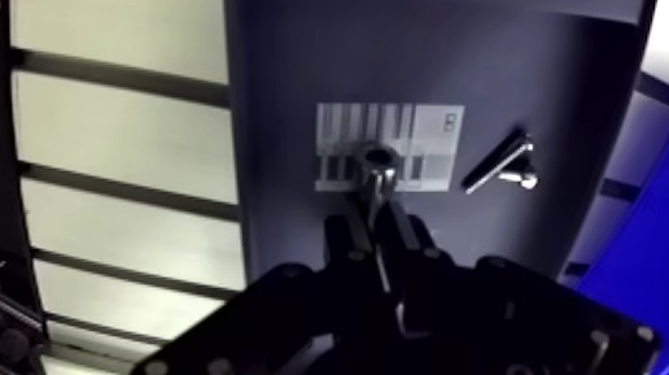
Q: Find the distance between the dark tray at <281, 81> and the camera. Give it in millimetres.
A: 154 millimetres
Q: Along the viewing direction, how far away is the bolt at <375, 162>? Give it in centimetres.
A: 16.7 centimetres
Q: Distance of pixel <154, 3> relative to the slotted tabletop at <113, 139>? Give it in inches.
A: 2.2 inches
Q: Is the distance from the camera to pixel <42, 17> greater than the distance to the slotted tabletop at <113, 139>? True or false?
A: false
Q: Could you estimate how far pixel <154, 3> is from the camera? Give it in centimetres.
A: 14.2 centimetres
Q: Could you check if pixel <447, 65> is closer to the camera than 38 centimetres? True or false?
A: true
